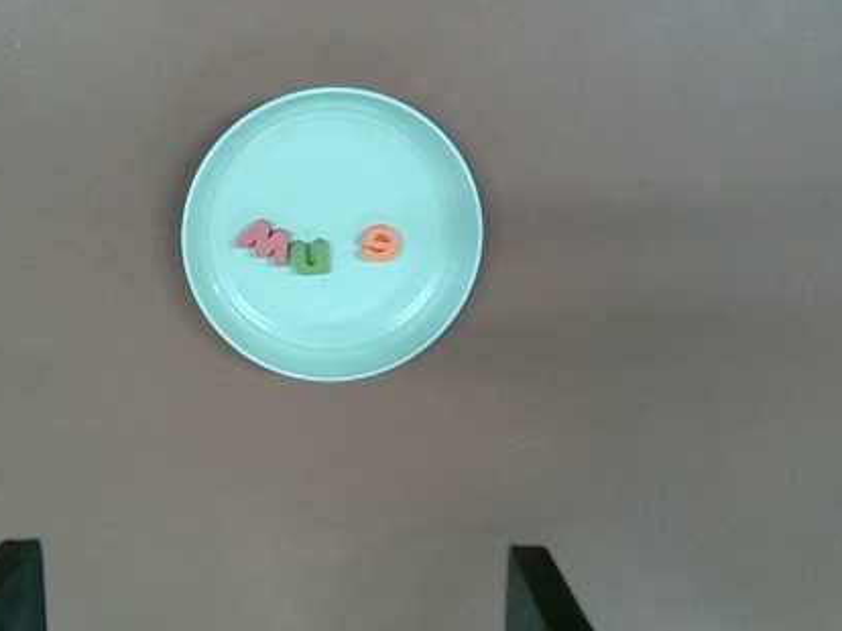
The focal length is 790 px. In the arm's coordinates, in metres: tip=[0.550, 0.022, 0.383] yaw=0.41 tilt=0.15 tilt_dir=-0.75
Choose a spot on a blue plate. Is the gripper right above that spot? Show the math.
Blue plate: at (336, 161)
Going straight down, the gripper lands at: (277, 223)
Error right in the picture ≈ 0.039 m
Error up in the picture ≈ 0.041 m
Picture right, in the arm's axes = (cos(yaw), sin(yaw)) = (cos(0.41), sin(0.41)) = (0.917, 0.399)
Picture up, in the arm's axes = (-sin(yaw), cos(yaw)) = (-0.399, 0.917)
Move = error right * picture right + error up * picture up = 0.039 * (0.917, 0.399) + 0.041 * (-0.399, 0.917) = (0.019, 0.053) m
Goal = tip + move = (0.550, 0.022) + (0.019, 0.053) = (0.569, 0.075) m
Length of the move = sqrt(0.019^2 + 0.053^2) = 0.056 m
Lined up (within 0.02 m)? 0.056 >= 0.02, so no
